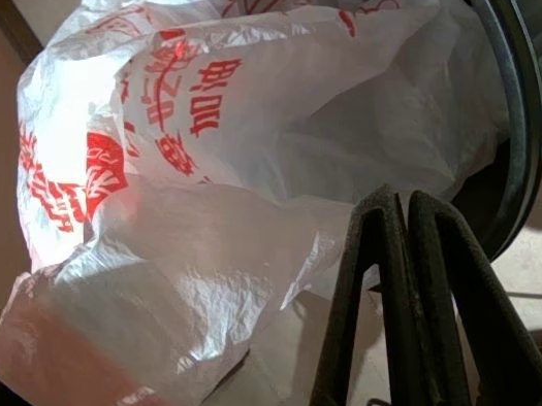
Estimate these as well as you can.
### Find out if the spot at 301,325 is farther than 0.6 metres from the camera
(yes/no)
Yes

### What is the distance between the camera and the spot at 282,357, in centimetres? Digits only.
99.7

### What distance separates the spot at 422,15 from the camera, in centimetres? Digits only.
40.4

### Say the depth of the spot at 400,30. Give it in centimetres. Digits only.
39.5

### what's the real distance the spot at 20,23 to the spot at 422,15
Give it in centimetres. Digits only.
78.2

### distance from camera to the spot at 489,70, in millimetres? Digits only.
402

